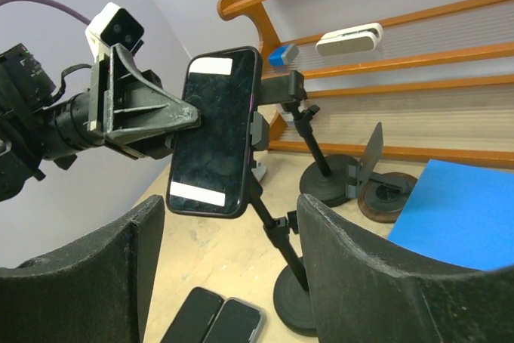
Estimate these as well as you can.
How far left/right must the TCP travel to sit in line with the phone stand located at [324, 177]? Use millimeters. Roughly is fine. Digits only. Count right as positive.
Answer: +157
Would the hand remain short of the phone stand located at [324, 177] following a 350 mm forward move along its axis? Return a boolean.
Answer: false
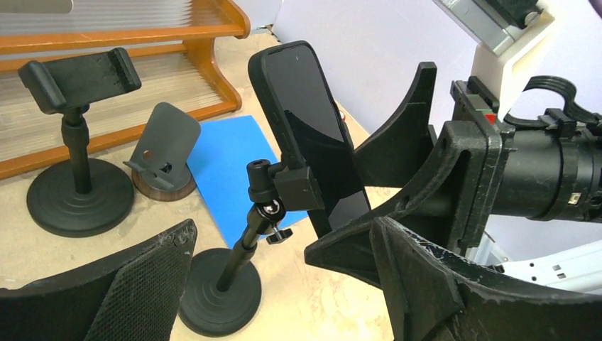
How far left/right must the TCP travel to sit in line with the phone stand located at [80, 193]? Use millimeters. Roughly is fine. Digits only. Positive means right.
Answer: -273
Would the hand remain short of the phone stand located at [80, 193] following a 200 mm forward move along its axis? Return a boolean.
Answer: false
